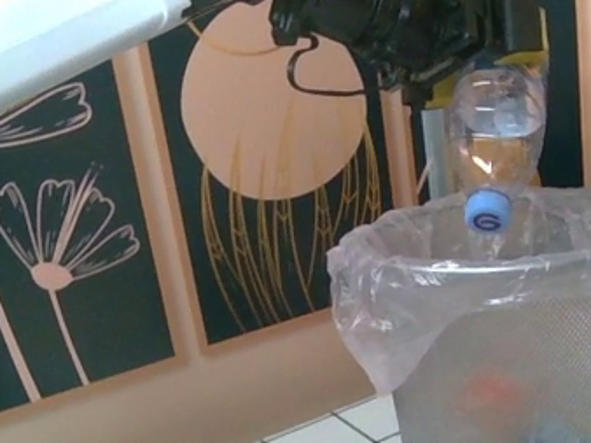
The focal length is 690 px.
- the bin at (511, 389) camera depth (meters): 0.464
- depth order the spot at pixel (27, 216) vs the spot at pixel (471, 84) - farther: spot at pixel (27, 216)
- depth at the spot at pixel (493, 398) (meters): 0.471
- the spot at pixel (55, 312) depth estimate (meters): 0.798
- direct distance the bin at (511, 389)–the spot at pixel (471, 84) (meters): 0.218
